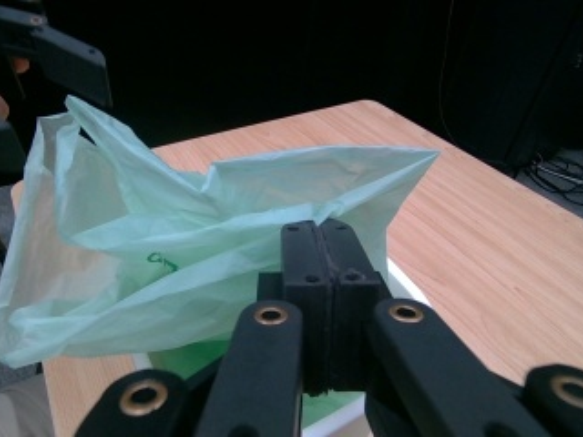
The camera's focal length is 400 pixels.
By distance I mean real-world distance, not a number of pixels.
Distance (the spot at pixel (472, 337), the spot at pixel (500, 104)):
142.4 cm
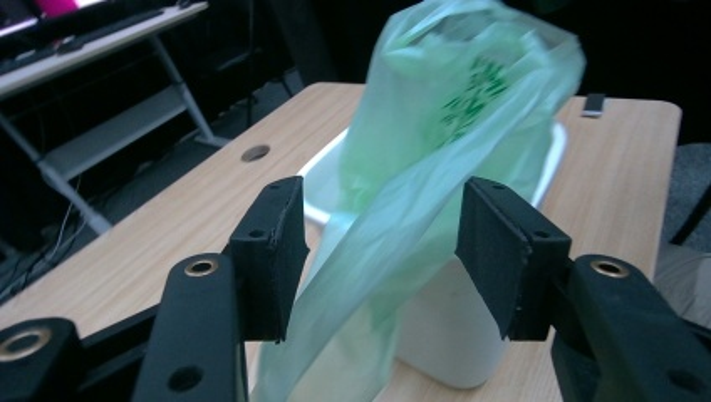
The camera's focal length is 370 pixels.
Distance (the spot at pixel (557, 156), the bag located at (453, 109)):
5.3 cm
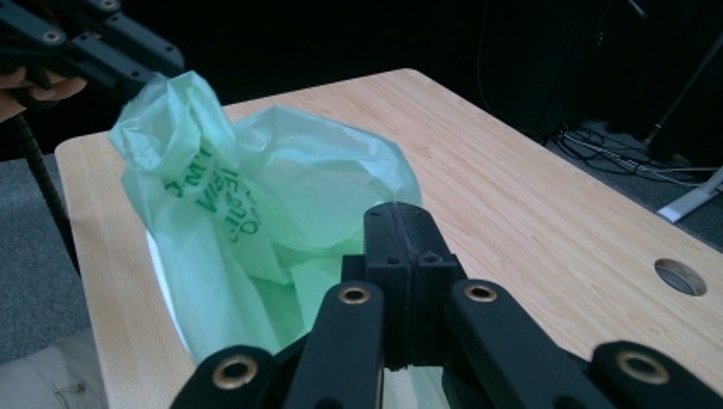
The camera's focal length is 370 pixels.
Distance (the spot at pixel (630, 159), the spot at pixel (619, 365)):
219.6 cm
